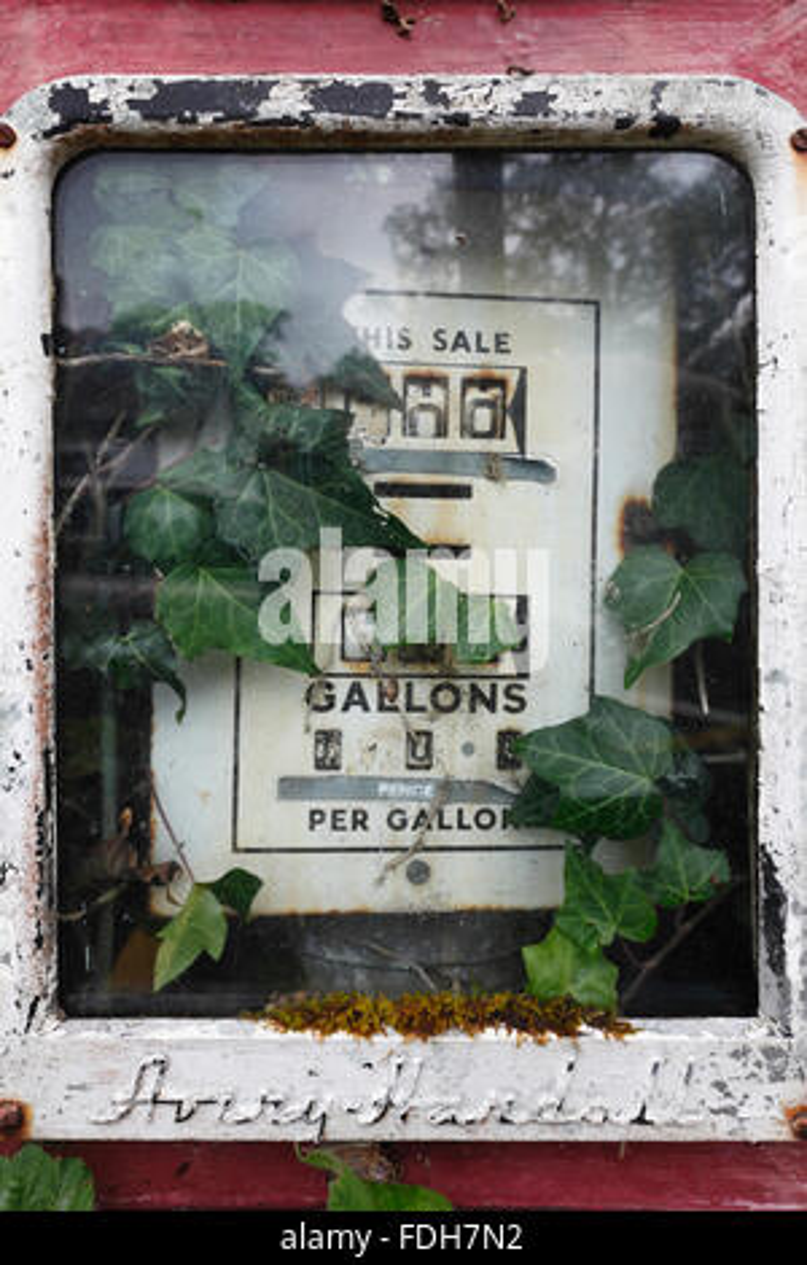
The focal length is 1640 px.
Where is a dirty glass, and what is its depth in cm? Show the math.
Position in the image: (402, 580)
Endpoints: (410, 152), (410, 991)
Apparent size = 991 - 152 = 839 px
Real size ≈ 36.1 cm
Distance from the camera = focal length · real size / apparent size = 1640 · 36.1 / 839 = 70.6 cm
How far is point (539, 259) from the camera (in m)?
0.713
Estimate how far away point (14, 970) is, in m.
0.666
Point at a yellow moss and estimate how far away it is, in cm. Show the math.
Position in the image: (437, 1016)
Endpoints: (251, 1016), (630, 1026)
Apparent size = √((630 - 251)² + (1026 - 1016)²) = 379 px
Real size ≈ 15.7 cm
Distance from the camera = focal length · real size / apparent size = 1640 · 15.7 / 379 = 67.9 cm
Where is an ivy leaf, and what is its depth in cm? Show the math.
Position in the image: (302, 515)
Endpoints: (216, 510), (418, 542)
Apparent size = √((418 - 216)² + (542 - 510)²) = 205 px
Real size ≈ 8.6 cm
Distance from the camera = focal length · real size / apparent size = 1640 · 8.6 / 205 = 68.8 cm
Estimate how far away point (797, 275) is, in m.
0.672
